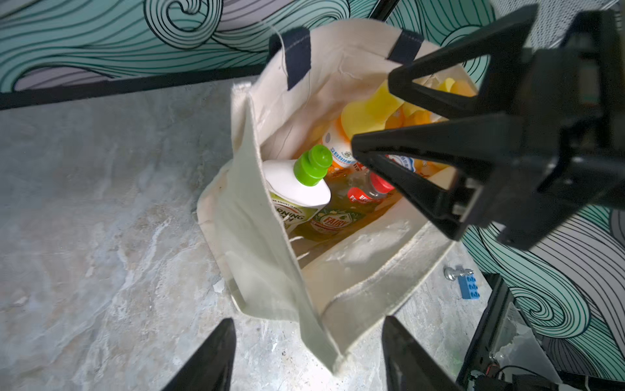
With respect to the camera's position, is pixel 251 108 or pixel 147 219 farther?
pixel 147 219

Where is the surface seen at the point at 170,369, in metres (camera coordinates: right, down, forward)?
(-0.163, 0.186, 0.257)

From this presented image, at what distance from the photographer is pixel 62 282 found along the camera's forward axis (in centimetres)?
24.1

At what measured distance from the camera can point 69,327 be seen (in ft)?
0.765

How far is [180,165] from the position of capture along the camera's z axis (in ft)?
1.099

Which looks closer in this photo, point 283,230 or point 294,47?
point 283,230

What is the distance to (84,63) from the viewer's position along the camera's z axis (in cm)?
31.3

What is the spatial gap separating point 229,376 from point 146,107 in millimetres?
393

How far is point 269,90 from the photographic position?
156 millimetres

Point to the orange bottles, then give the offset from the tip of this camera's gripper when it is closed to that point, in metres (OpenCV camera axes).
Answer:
[338,142], offset (0.035, -0.114, 0.164)

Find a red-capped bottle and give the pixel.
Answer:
(378, 184)

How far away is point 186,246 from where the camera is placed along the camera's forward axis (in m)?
0.303

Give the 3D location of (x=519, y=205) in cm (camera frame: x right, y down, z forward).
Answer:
(9.4, 0.2, 9.7)

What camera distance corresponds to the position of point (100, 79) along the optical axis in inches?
13.39

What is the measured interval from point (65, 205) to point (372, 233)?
35.8 cm

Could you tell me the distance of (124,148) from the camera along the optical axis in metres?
0.310

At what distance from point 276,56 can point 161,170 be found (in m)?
0.264

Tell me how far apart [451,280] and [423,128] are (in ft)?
1.727

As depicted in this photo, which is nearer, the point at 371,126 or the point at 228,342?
the point at 228,342
